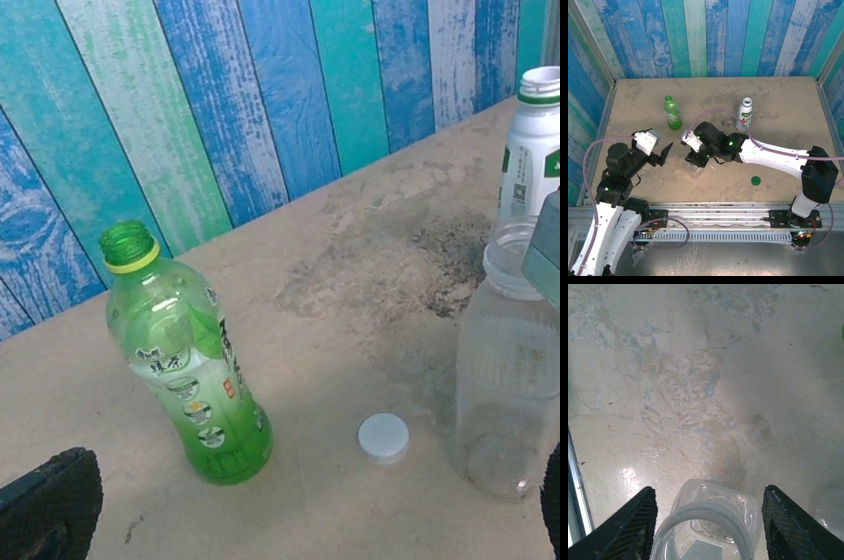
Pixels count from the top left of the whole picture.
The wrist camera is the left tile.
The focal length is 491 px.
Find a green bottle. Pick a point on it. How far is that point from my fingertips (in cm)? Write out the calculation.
Where the fingertips would meet: pixel (319, 470), depth ≈ 9.5 cm
Green bottle: pixel (183, 363), depth ≈ 28.7 cm
Ahead = object depth - fingertip depth = 28.7 - 9.5 = 19.2 cm
Right of the fingertips ≈ -7.9 cm
Down from the fingertips ≈ 0.4 cm
Straight-line distance = sqrt(ahead^2 + right^2 + down^2) = sqrt(19.2^2 + (-7.9)^2 + 0.4^2) = 20.8 cm
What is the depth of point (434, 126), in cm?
80.8
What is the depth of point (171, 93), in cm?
57.8
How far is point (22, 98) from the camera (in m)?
0.503
